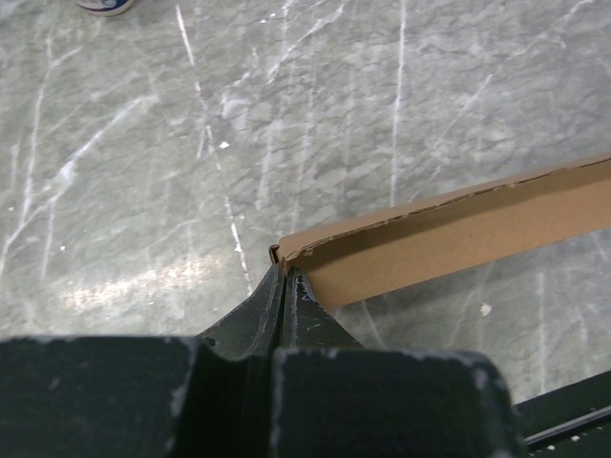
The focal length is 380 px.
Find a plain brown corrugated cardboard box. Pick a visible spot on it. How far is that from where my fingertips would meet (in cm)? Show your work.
Where the fingertips would meet: pixel (289, 275), depth ≈ 14.9 cm
Plain brown corrugated cardboard box: pixel (376, 253), depth ≈ 14.5 cm
Forward = object depth - fingertip depth = 14.5 - 14.9 = -0.4 cm
Right of the fingertips ≈ 3.4 cm
Down from the fingertips ≈ -0.9 cm
Distance = sqrt(forward^2 + right^2 + down^2) = sqrt((-0.4)^2 + 3.4^2 + (-0.9)^2) = 3.5 cm
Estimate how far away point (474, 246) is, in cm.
14.8
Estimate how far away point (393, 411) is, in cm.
3.1
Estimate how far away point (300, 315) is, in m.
0.09
